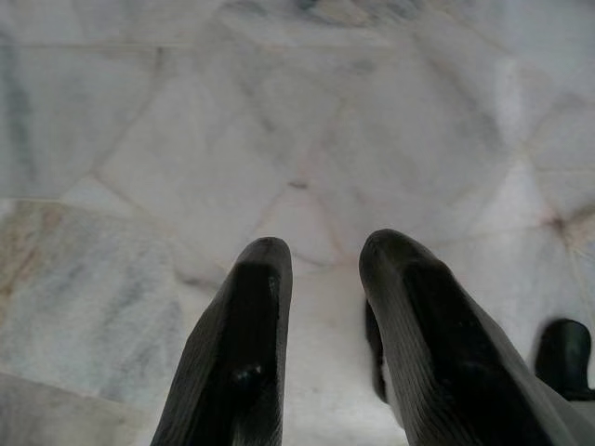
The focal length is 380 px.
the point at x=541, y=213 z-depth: 66.8 cm.
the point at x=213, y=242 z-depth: 69.1 cm.
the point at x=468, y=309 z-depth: 6.4 cm.
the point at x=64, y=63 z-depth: 84.3 cm.
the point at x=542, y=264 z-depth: 65.6 cm.
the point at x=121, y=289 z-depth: 69.0 cm.
